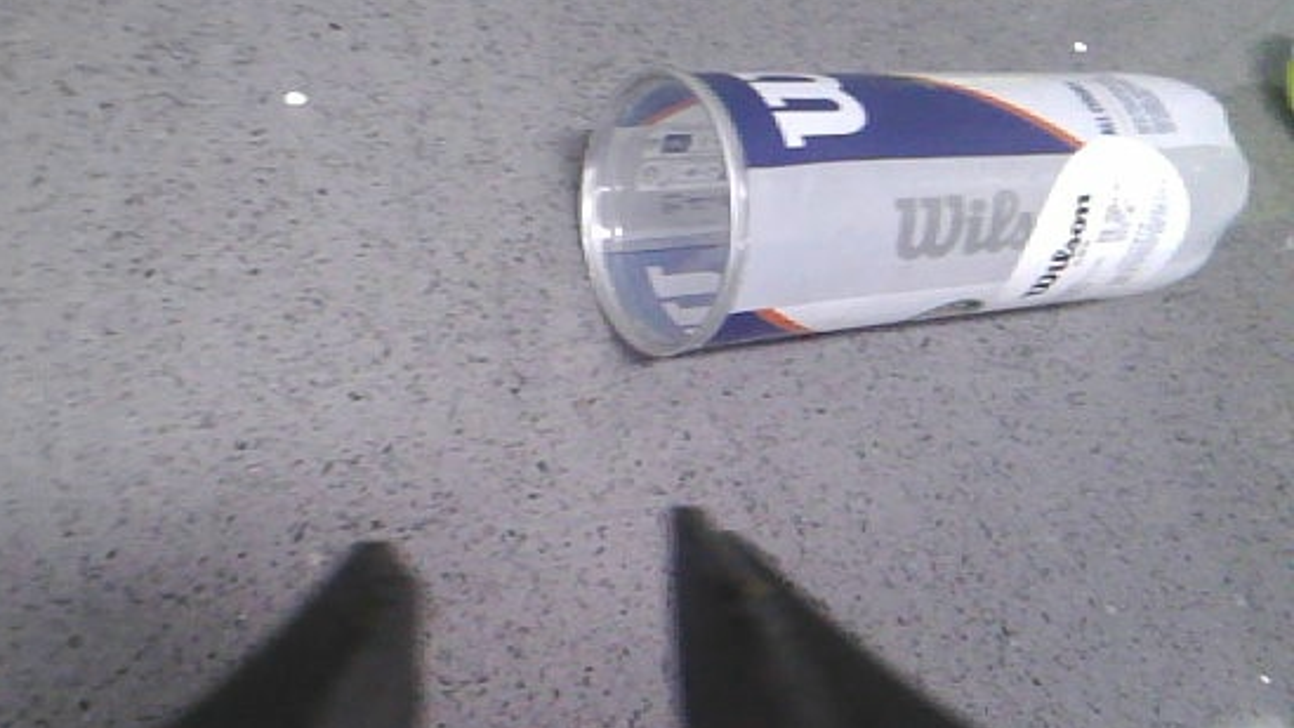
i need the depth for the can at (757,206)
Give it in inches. 11.2 in.
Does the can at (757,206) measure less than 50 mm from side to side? No.
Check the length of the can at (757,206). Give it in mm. 210 mm.
